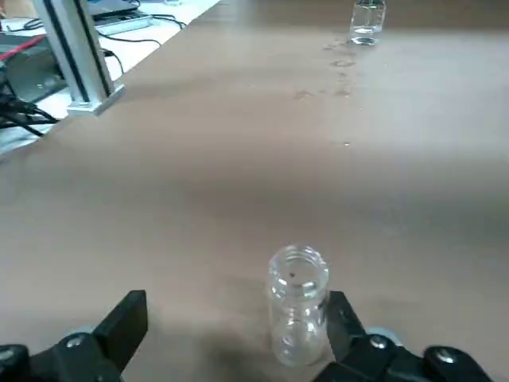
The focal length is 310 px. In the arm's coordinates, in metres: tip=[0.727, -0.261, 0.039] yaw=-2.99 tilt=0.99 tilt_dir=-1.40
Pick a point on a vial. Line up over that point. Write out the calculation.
Vial: at (299, 306)
Where the gripper would land: (244, 328)
Offset right in the image ≈ 0.029 m
Offset up in the image ≈ -0.007 m, after correcting for the viewing angle (in raw pixels, the point is above the landing spot)
Image right, in the arm's axes = (cos(yaw), sin(yaw)) = (cos(-2.99), sin(-2.99)) = (-0.989, -0.151)
Image up, in the arm's axes = (-sin(yaw), cos(yaw)) = (0.151, -0.989)
Move = offset right · image right + offset up · image up = 0.029 · (-0.989, -0.151) + (-0.007) · (0.151, -0.989) = (-0.030, 0.003) m
Goal = tip + move = (0.727, -0.261) + (-0.030, 0.003) = (0.697, -0.258) m
Length of the move = √((-0.030)² + 0.003²) = 0.030 m
Lined up before moving (within 0.02 m)? 0.030 ≥ 0.02, so no
